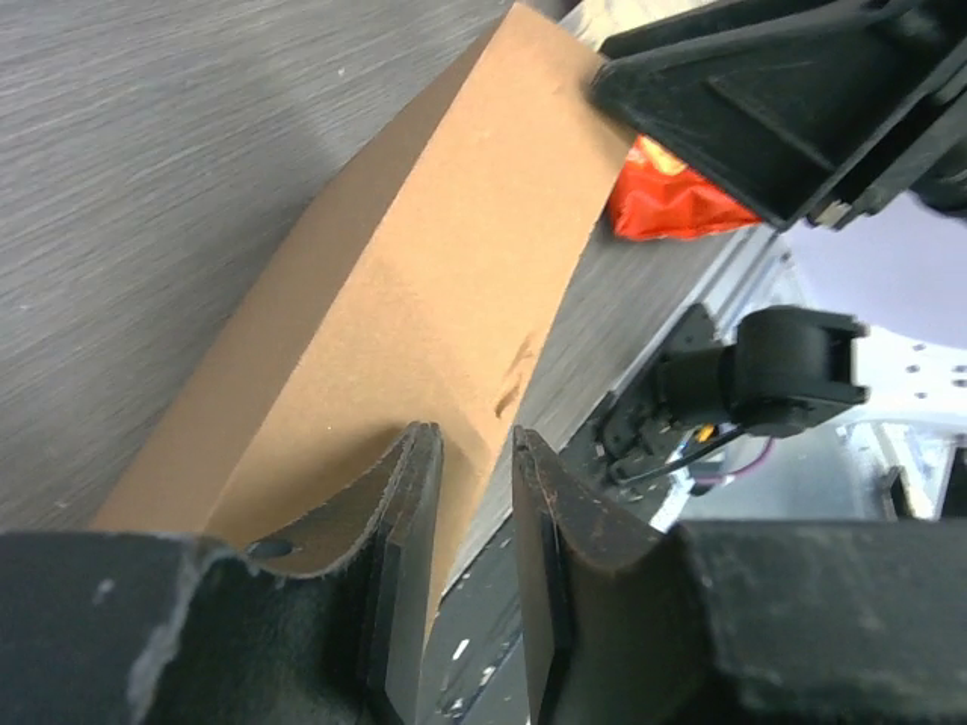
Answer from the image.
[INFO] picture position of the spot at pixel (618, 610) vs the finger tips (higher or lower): lower
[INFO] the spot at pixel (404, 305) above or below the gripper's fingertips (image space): above
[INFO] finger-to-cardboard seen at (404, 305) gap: 1.6 inches
